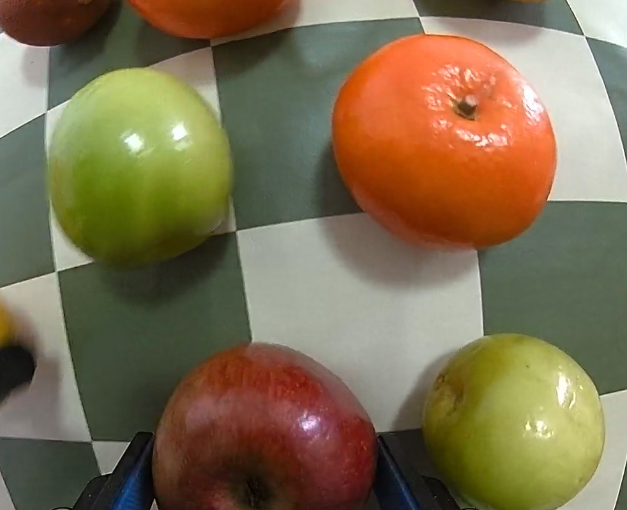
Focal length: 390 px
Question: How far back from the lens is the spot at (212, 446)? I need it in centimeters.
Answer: around 7.3 centimeters

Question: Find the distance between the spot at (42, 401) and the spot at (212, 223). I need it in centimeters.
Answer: around 11.1 centimeters

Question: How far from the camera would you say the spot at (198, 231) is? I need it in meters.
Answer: around 0.102 meters

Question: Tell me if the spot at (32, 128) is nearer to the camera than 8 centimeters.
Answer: nope

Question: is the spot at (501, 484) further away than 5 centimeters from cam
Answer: yep

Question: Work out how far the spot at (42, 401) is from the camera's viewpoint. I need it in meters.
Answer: around 0.128 meters

